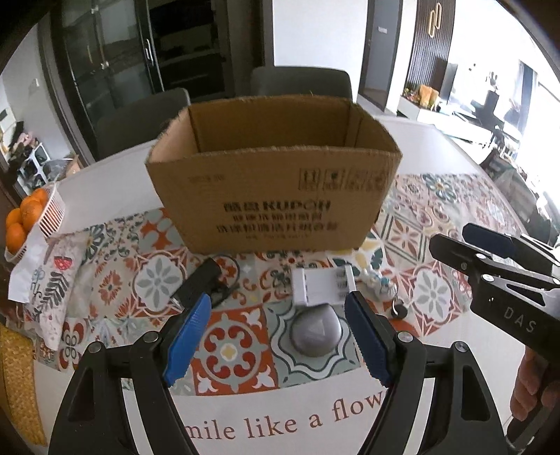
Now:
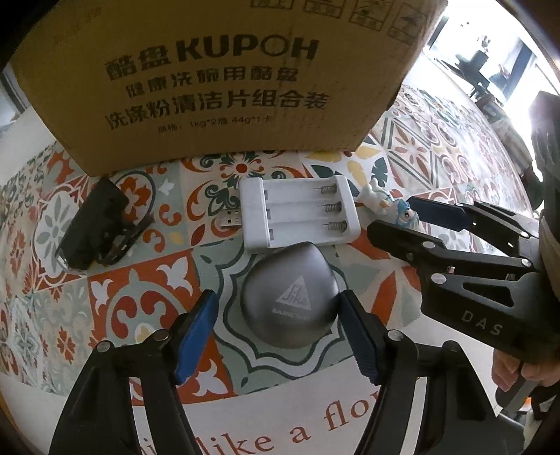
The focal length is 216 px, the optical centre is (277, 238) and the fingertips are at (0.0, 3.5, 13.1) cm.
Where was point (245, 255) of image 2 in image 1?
[292, 309]
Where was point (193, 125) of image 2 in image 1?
[266, 237]
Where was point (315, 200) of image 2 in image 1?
[332, 280]
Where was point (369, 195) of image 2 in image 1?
[365, 275]
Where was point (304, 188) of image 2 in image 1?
[326, 274]
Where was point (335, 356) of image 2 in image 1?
[341, 369]
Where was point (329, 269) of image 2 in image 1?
[337, 318]
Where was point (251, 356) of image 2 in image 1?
[291, 364]
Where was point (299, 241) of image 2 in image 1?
[322, 302]
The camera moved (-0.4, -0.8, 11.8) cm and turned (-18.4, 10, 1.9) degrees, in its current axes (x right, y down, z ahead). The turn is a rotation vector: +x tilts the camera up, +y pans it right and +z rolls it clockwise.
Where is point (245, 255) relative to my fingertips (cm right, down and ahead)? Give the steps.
Match in image 1: (292, 309)
Lens distortion: too large to triangulate
Estimated depth ~ 13.5 cm
Right of the camera = (x - centre x) * depth / focal length = (245 - 277) * 13.5 / 216 = -2.0 cm
Down from the camera = (y - centre y) * depth / focal length = (255 - 238) * 13.5 / 216 = 1.1 cm
Offset = (right, down, depth) - fingertips = (-2.0, 1.1, 13.5) - (0.0, 3.5, 13.1) = (-2.0, -2.4, 0.4) cm
Would closing now pinch that exact spot? no
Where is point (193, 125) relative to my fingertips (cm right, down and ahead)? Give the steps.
Match in image 1: (266, 237)
Lens distortion: too large to triangulate
Estimated depth ~ 11.4 cm
Right of the camera ~ -5.2 cm
Down from the camera ~ -7.0 cm
Offset = (right, down, depth) - fingertips = (-5.2, -7.0, 11.4) - (0.0, 3.5, 13.1) = (-5.2, -10.5, -1.7) cm
Would closing now pinch that exact spot? no
